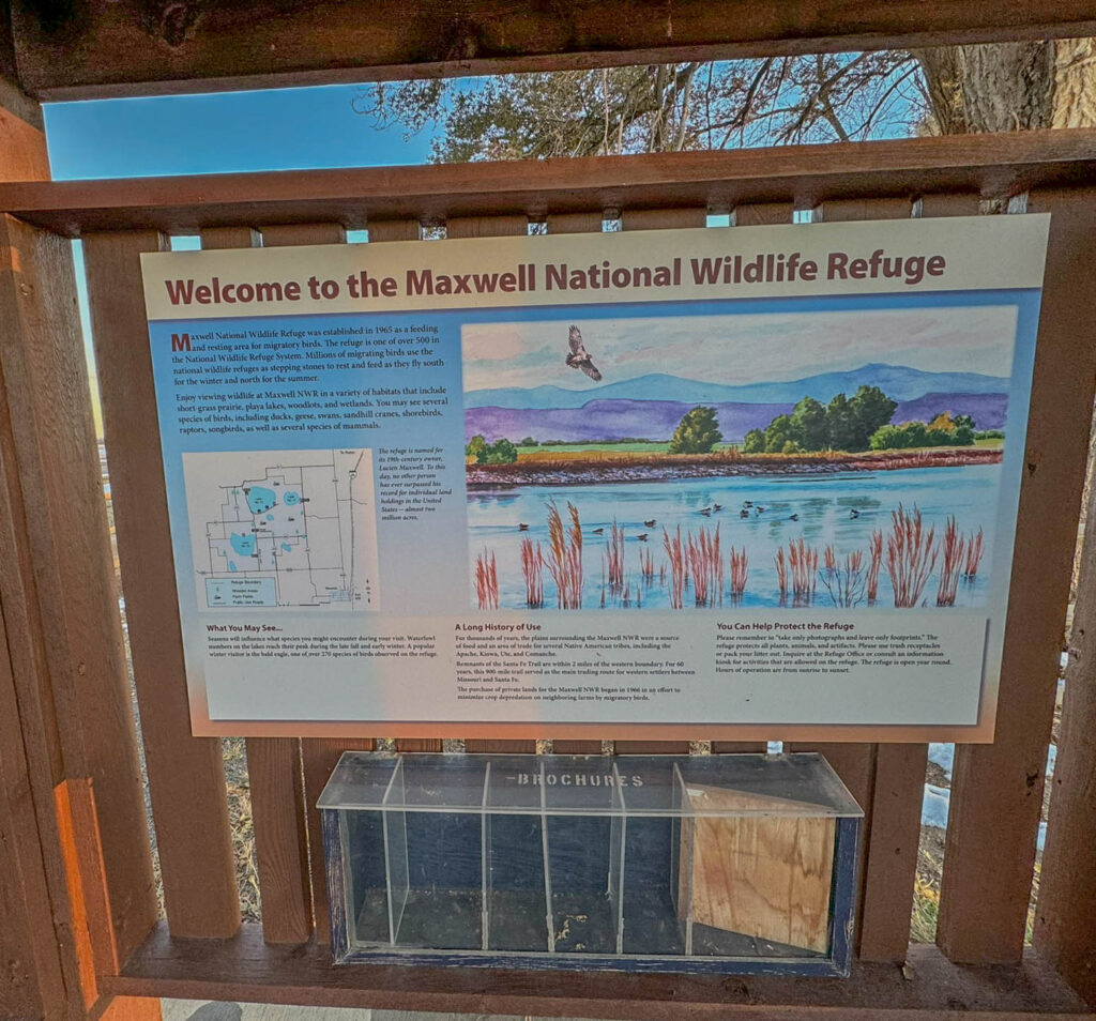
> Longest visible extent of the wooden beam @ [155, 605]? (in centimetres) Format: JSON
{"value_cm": 77.8}
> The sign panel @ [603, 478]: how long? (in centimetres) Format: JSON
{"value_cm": 87.8}
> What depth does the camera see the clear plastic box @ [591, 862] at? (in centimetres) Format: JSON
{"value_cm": 75.6}
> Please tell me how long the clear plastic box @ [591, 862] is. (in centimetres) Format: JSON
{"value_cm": 57.8}
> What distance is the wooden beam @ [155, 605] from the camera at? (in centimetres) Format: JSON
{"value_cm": 72.4}
